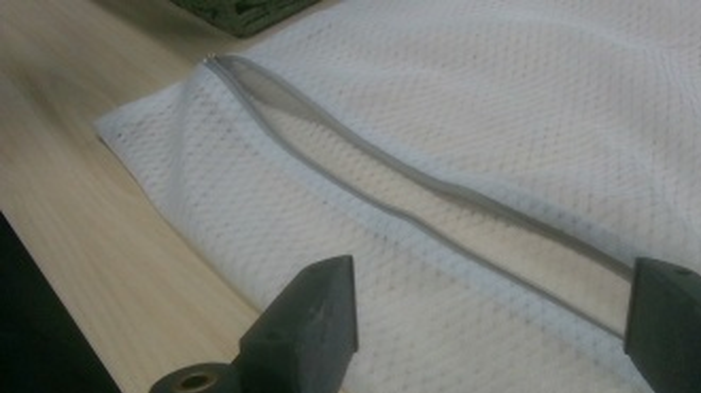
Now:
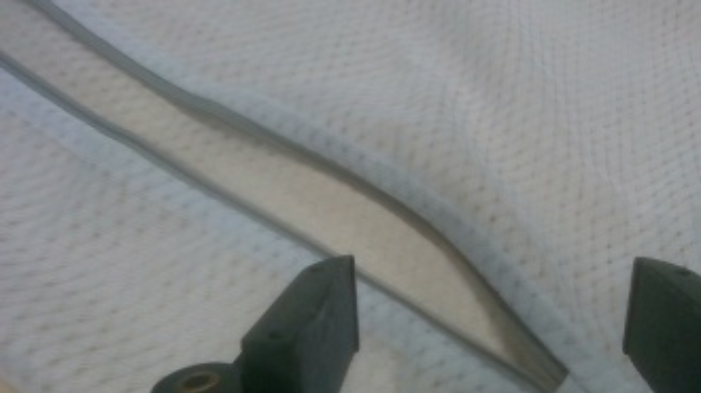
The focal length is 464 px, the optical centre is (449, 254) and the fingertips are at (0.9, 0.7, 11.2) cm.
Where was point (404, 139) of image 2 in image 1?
[626, 211]
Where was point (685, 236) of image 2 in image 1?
out of view
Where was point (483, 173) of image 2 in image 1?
[698, 238]
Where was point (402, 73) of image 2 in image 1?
[603, 157]
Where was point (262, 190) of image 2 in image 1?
[505, 254]
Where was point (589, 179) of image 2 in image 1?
out of view
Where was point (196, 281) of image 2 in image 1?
[468, 324]
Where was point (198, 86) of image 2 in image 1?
[447, 175]
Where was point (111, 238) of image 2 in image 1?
[401, 291]
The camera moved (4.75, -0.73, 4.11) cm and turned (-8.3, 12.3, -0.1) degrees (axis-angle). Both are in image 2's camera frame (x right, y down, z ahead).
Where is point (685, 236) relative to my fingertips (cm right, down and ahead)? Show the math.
Same point in image 1: out of view, so can't triangulate
Depth by eye ≈ 17.9 cm
Right of the camera = (x - centre x) × depth / focal length = (685 - 449) × 17.9 / 464 = 9.1 cm
Down from the camera = (y - centre y) × depth / focal length = (236 - 254) × 17.9 / 464 = -0.7 cm
From the fingertips = (right, down, depth) - fingertips = (9.1, -0.7, 17.9) - (0.9, 0.7, 11.2) = (8.2, -1.4, 6.7) cm
If I closed now, would that point be between the fingertips? no
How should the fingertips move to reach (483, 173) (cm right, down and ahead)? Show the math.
Same point in image 1: (698, 238)
Lens distortion: small
Without the rotation = (698, 238) rotated by (8.3, -12.3, 0.1) degrees = (584, 174)
Shift in x = 584 - 483 = 101 px
Pixels from centre = 584 - 449 = 135 px
Depth = (focal length × move right - pixels from centre × move ahead) / shift = (464 × 4.75 - 135 × 4.11) / 101 = (2204 - 554.85) / 101 = 1649.15 / 101 = 16.3 cm
Right of the camera = (x - centre x) × depth / focal length = (483 - 449) × 16.3 / 464 = 1.2 cm
Down from the camera = (y - centre y) × depth / focal length = (173 - 254) × 16.3 / 464 = -2.8 cm
From the fingertips = (right, down, depth) - fingertips = (1.2, -2.8, 16.3) - (0.9, 0.7, 11.2) = (0.3, -3.5, 5.1) cm
If I closed now, would that point be between the fingertips? no
